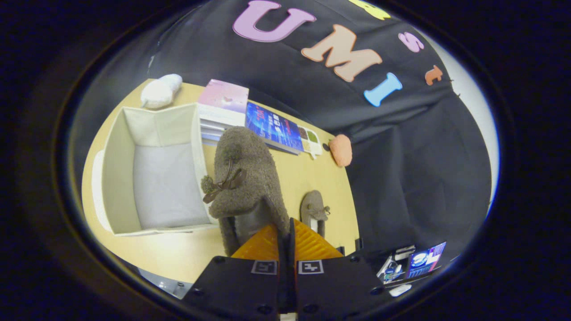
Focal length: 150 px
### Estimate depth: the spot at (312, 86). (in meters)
0.665 meters

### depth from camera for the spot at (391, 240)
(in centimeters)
78.7 centimeters

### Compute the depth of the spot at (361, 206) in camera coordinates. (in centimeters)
106.8 centimeters

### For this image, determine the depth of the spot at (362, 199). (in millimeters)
1072 millimeters

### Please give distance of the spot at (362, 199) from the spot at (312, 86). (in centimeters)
102.2 centimeters

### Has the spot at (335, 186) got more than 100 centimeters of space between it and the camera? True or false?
false

